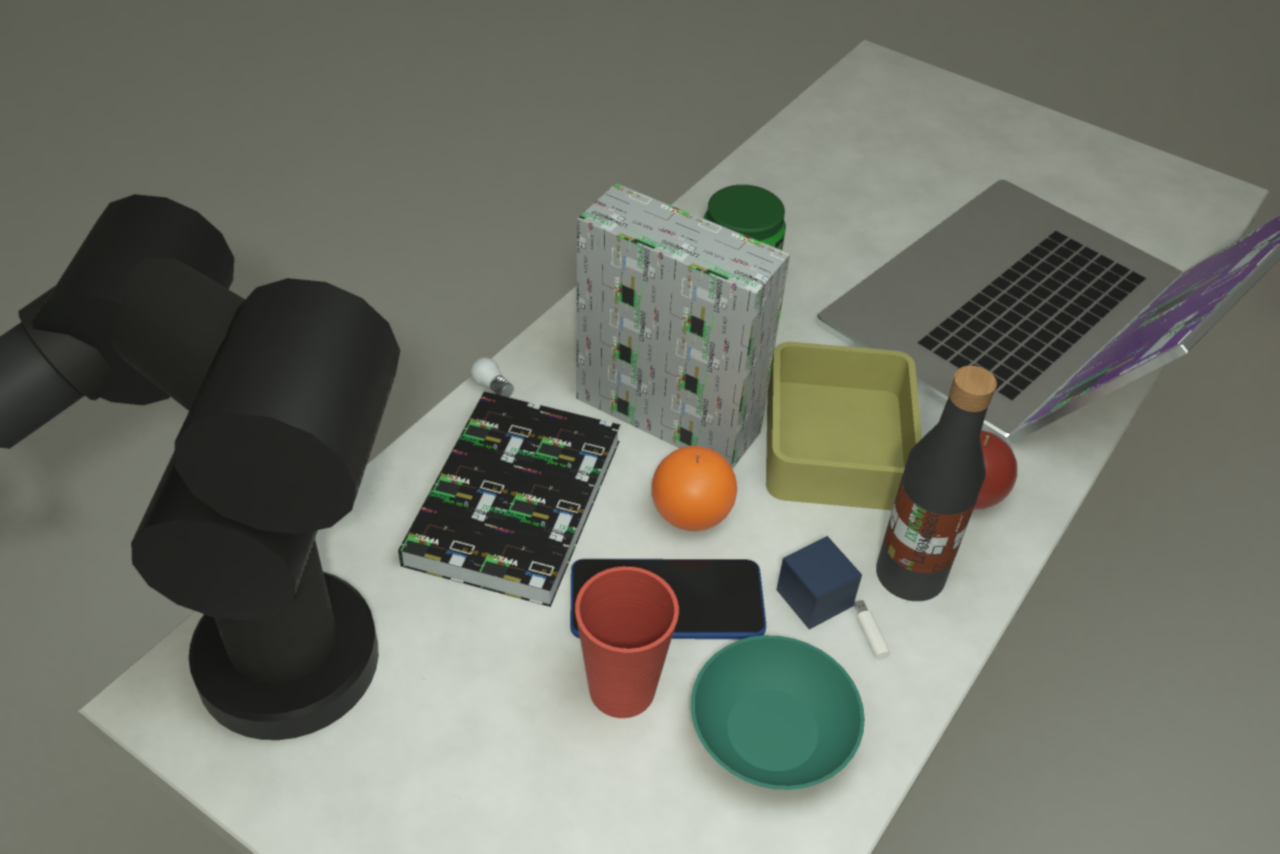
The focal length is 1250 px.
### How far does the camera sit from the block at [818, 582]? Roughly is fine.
Looking through the camera, the block at [818, 582] is about 3 feet away.

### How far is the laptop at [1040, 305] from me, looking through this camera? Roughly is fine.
The z-distance from the camera to the laptop at [1040, 305] is 4 feet.

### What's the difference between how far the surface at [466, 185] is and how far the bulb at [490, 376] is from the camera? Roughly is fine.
Subtracting the depth of the bulb at [490, 376] from that of the surface at [466, 185] gives 5 feet.

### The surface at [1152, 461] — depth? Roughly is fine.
The estimated depth of the surface at [1152, 461] from the camera is 7 feet.

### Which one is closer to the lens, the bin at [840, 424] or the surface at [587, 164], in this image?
Of the bin at [840, 424] and the surface at [587, 164], the lower depth value goes to the bin at [840, 424].

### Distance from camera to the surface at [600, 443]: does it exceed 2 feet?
yes

